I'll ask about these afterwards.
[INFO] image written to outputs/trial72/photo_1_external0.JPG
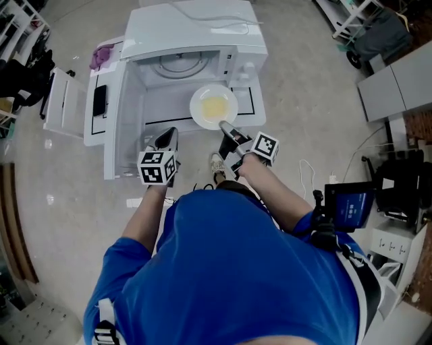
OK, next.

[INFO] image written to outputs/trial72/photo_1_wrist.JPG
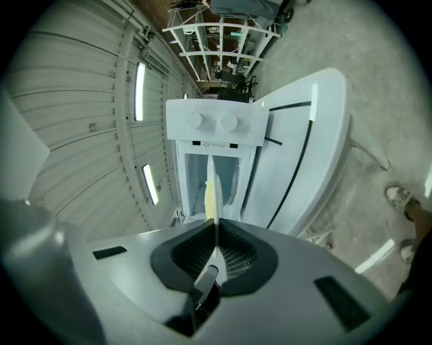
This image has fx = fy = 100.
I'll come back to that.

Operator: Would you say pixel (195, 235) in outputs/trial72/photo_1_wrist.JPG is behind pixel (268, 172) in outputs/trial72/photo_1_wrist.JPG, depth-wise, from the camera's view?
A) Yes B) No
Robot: B) No
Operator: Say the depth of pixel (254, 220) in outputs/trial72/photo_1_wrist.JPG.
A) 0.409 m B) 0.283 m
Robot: B) 0.283 m
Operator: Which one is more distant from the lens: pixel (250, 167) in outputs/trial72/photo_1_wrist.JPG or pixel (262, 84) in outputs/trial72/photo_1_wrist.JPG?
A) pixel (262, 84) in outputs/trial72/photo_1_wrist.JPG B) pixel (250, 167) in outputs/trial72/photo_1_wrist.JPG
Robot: A) pixel (262, 84) in outputs/trial72/photo_1_wrist.JPG
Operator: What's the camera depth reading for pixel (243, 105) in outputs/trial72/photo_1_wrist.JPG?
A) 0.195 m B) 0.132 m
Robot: A) 0.195 m
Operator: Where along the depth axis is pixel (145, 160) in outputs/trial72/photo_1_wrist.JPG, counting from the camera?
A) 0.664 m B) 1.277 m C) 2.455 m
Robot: C) 2.455 m
